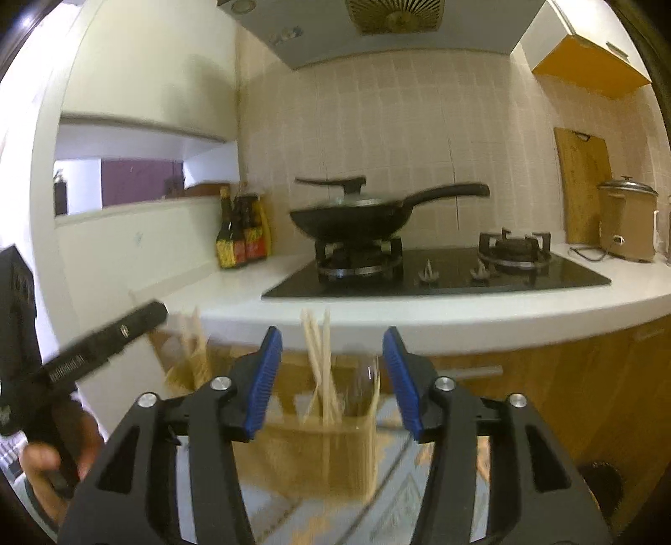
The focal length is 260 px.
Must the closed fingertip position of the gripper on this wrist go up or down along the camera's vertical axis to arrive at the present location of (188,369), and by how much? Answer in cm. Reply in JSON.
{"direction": "down", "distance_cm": 5.9}

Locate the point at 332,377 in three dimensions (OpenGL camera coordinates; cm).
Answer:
(-0.1, -8.6, -20.1)

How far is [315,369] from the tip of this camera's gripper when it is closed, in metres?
0.086

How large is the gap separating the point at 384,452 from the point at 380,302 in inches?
9.09

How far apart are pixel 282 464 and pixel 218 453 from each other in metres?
0.168

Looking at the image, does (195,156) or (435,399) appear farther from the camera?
(195,156)

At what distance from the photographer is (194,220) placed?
28.44 inches

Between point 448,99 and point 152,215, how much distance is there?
1019 mm

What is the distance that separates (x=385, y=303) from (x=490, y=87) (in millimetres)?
909

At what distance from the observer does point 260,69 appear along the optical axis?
2.710 feet

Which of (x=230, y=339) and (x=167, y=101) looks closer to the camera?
(x=230, y=339)

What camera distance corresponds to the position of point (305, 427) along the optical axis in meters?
0.145

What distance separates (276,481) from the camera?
0.185 meters

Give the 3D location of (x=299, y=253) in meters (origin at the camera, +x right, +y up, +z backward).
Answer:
(-0.132, 0.073, -0.968)

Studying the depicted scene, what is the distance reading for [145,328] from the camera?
0.454 ft

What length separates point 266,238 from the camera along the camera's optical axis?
932 millimetres

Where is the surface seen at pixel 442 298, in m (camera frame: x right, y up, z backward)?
(0.172, -0.041, -0.383)

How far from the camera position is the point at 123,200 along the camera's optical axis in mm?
1193

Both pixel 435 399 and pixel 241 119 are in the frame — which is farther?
pixel 241 119

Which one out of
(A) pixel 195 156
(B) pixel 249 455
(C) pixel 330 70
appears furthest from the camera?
(A) pixel 195 156

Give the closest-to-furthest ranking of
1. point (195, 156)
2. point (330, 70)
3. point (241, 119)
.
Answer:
1. point (330, 70)
2. point (241, 119)
3. point (195, 156)

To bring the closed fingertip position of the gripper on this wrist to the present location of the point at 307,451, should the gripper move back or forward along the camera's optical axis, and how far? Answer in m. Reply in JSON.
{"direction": "forward", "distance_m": 0.026}

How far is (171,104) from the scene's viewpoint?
559 millimetres

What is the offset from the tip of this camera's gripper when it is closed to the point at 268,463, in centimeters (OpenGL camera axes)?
(-5.9, -13.0, -4.5)

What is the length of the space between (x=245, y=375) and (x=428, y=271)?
41.5cm

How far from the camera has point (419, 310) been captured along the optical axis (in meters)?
0.359

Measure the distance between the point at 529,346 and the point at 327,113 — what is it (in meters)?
0.931
